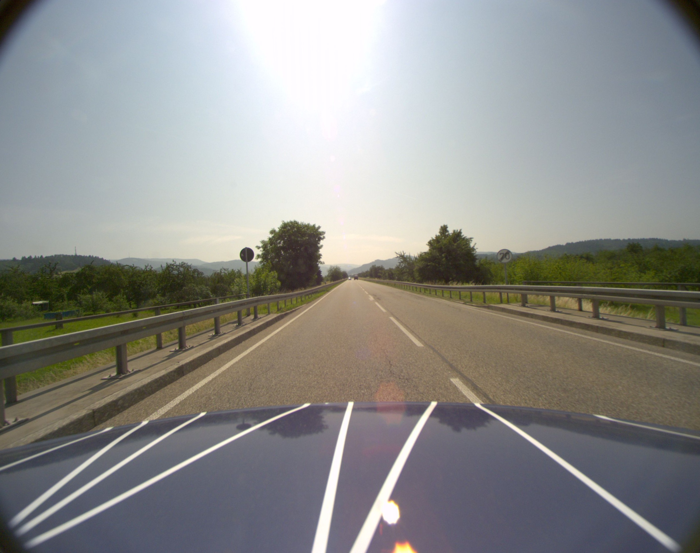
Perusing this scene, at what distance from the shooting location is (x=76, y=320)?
33548 mm

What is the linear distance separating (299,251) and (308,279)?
3845 mm

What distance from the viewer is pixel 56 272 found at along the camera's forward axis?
2070 inches

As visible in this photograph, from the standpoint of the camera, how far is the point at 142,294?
48.2 meters

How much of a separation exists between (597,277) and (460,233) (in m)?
17.5

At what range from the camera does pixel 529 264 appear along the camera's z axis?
128ft

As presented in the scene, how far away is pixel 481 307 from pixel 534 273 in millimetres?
32384

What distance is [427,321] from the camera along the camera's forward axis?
366 inches

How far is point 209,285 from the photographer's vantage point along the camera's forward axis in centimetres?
4983

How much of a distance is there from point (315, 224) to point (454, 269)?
19576mm

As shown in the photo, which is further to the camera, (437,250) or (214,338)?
(437,250)

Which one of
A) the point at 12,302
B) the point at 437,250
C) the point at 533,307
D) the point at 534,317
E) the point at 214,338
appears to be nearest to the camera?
the point at 214,338

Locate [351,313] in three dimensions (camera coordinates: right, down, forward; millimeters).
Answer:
(1, 1737, 12575)

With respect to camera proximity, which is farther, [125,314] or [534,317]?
[125,314]

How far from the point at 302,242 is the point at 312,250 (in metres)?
2.52

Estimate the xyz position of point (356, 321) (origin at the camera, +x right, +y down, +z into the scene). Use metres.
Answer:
(0.21, 1.64, 9.59)

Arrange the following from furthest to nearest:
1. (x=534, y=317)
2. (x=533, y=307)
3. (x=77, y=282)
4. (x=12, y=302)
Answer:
(x=77, y=282) > (x=12, y=302) > (x=533, y=307) > (x=534, y=317)

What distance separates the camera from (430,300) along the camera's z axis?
17.3m

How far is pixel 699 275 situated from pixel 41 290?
9965 centimetres

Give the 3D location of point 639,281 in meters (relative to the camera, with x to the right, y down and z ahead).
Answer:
(32.70, 0.26, 27.93)

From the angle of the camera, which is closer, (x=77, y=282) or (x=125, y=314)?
(x=125, y=314)

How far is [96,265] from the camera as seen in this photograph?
2092 inches

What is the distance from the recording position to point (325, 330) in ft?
26.7
